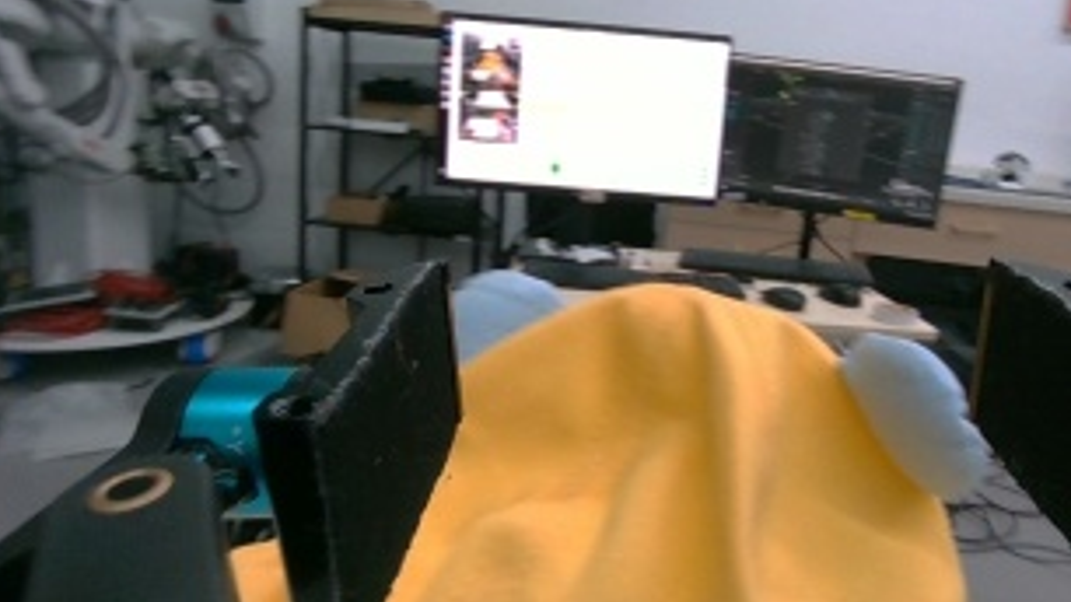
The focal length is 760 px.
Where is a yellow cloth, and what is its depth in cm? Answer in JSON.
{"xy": [680, 537], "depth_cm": 15.7}
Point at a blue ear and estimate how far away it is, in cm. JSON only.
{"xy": [908, 390], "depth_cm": 18.4}
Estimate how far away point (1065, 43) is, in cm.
271.0
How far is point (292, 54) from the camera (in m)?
3.10
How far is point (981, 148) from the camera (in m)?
2.80
